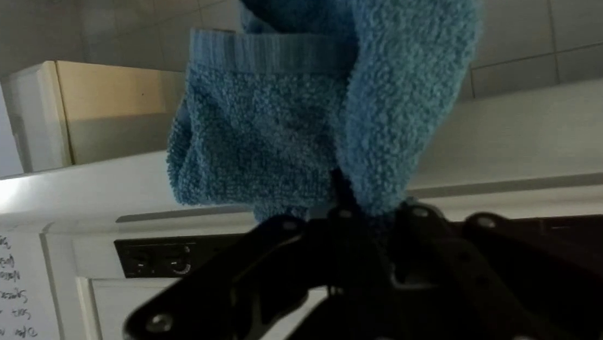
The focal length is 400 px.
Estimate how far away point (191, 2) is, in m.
0.791
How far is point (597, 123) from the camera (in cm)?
16.8
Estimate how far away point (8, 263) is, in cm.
60.2
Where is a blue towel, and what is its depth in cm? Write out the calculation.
Location: (288, 122)
Edges: (185, 85), (461, 85)
Apparent size = 461 − 185 = 276 px
True size ≈ 10.0 cm
Depth = focal length × true size / apparent size = 400 × 10.0 / 276 = 14.5 cm
